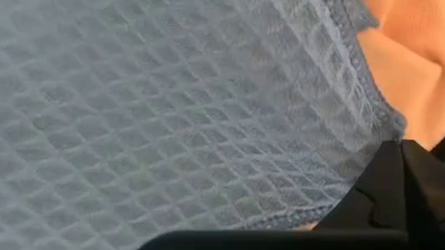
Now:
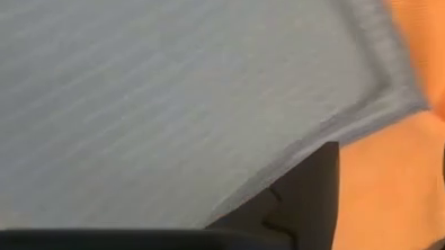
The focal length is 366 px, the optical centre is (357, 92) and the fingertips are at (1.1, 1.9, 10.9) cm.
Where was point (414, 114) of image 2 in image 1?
[363, 30]
